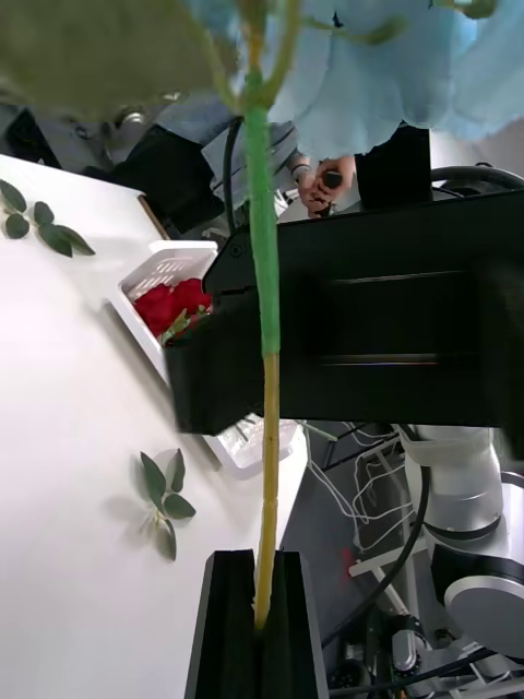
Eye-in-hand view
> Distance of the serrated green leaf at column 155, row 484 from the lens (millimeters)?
Approximately 517 millimeters
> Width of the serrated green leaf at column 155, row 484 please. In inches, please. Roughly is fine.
Approximately 1 inch
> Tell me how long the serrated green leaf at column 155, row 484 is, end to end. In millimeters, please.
Approximately 63 millimeters
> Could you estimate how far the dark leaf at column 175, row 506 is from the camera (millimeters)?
Approximately 532 millimeters
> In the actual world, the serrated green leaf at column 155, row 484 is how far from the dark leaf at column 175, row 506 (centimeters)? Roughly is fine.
Approximately 4 centimeters
